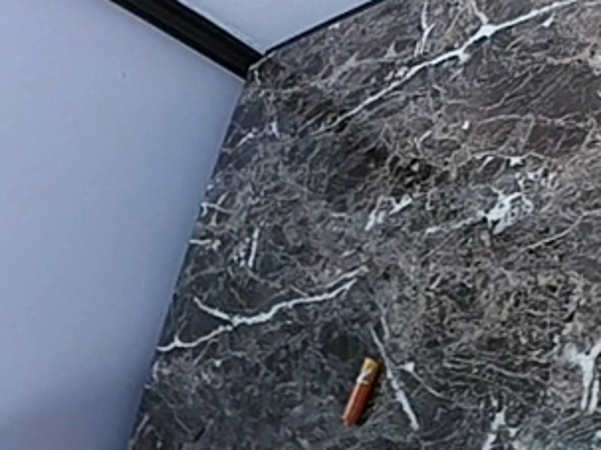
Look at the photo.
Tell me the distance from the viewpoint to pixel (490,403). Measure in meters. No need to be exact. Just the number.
0.35

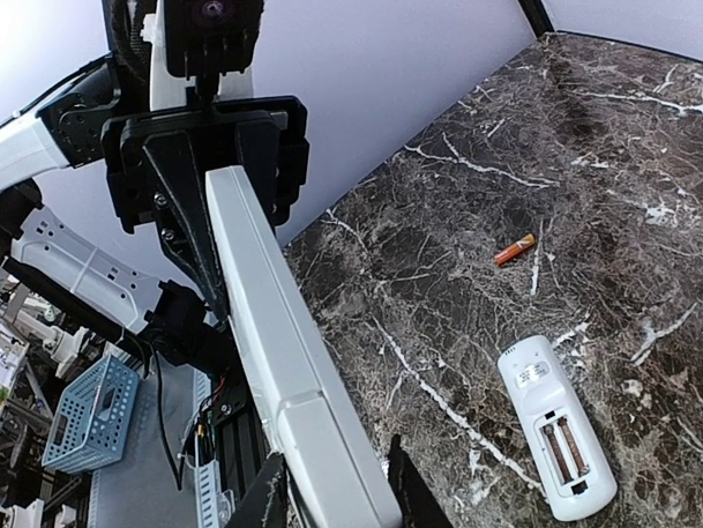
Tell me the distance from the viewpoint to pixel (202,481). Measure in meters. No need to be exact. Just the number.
0.42

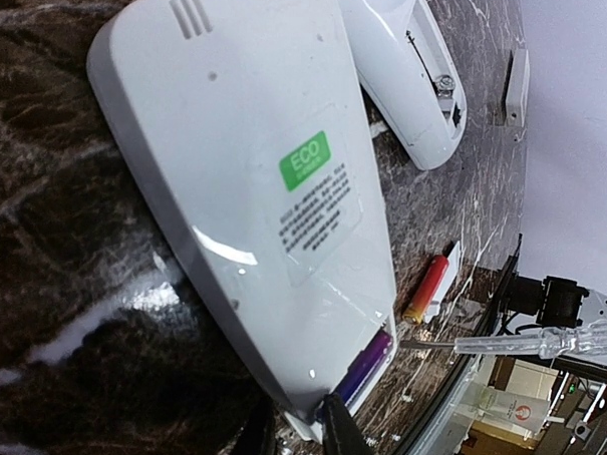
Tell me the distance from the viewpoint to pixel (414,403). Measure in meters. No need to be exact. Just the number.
0.23

